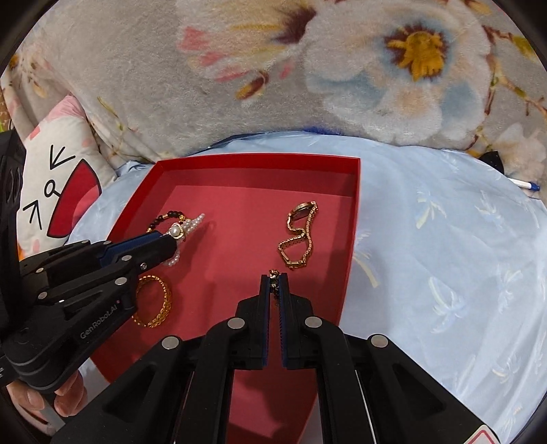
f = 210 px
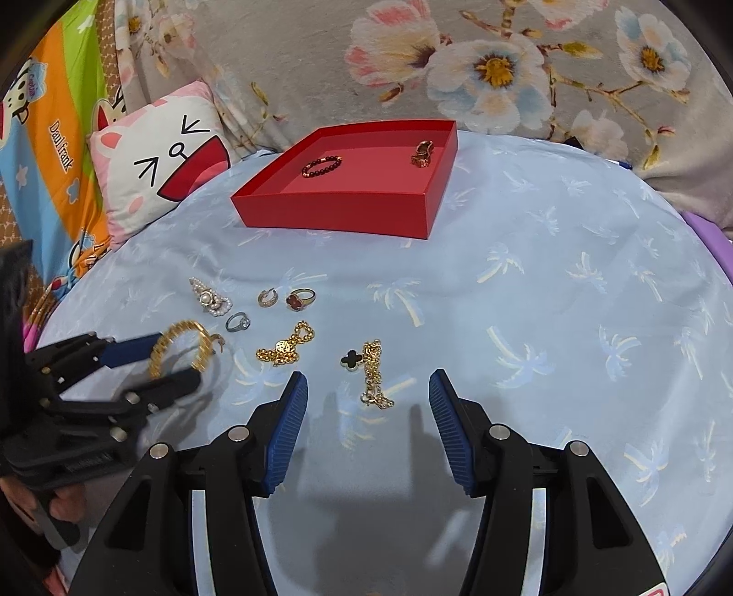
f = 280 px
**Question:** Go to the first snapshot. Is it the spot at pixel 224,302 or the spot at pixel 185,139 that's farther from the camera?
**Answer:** The spot at pixel 185,139.

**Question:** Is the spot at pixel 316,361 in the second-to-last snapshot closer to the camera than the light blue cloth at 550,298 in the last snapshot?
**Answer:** Yes.

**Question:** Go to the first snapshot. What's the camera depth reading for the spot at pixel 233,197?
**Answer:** 23.0 centimetres.

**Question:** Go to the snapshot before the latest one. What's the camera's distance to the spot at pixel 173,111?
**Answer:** 26.7 centimetres.

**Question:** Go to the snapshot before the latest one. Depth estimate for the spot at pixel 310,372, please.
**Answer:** 12.6 centimetres.

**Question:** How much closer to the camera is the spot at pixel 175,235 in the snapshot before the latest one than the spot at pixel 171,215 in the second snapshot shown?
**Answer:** 29.4 centimetres.

